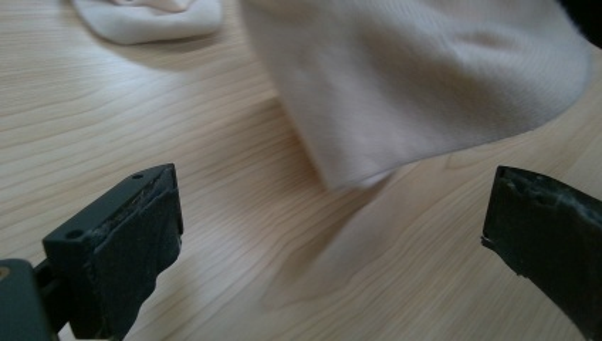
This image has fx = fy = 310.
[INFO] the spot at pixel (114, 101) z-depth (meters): 0.148
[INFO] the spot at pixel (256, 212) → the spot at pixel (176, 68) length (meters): 0.099
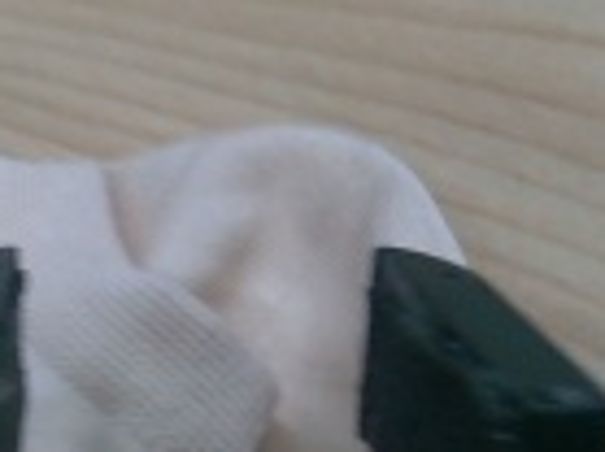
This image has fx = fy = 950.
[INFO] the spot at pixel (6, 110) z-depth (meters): 0.172
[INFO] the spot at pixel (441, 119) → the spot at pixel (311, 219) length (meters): 0.036
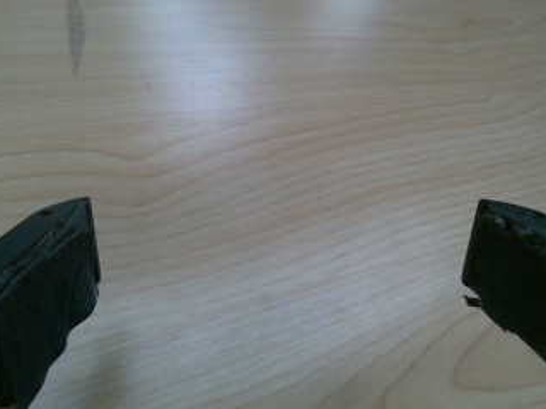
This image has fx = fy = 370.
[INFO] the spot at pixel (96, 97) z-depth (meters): 0.172
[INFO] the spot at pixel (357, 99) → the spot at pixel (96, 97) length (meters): 0.139
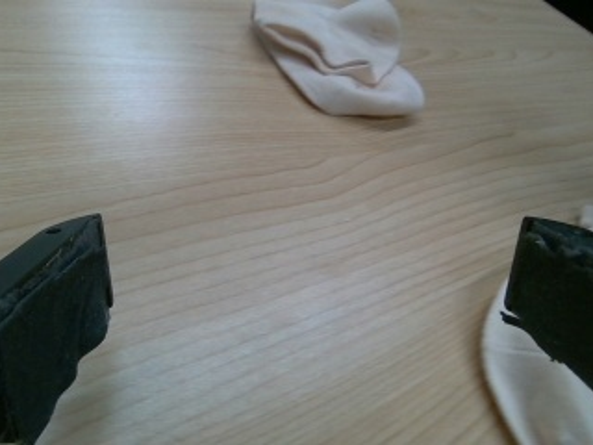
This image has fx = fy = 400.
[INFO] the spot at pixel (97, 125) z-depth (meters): 0.158
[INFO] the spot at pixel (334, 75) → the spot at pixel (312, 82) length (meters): 0.015
